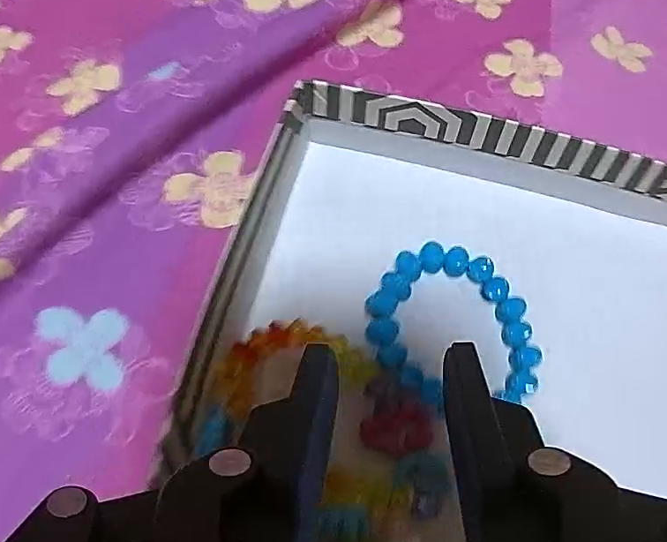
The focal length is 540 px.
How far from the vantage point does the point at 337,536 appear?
0.486 feet

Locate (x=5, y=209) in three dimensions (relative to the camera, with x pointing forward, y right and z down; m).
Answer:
(0.194, -0.136, -0.022)

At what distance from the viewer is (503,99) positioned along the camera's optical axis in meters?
0.240

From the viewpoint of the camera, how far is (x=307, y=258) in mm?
201

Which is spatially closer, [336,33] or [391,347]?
[391,347]

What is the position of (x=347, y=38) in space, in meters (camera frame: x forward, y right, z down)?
(0.254, 0.005, -0.116)

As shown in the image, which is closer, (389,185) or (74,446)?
(74,446)

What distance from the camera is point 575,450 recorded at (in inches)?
6.67

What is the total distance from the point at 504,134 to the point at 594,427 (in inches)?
4.49

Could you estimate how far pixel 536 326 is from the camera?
0.189m

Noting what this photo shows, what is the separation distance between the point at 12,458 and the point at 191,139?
150mm

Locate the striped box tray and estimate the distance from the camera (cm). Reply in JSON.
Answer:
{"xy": [480, 133], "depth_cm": 19.4}

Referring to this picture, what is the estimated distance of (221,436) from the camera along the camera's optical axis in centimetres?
16.0

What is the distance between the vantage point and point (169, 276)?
199 mm

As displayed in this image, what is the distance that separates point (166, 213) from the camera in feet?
0.693

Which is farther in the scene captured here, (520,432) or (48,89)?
(48,89)

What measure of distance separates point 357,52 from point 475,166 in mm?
91

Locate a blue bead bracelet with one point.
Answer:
(433,252)

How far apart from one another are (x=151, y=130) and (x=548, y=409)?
18.6 centimetres
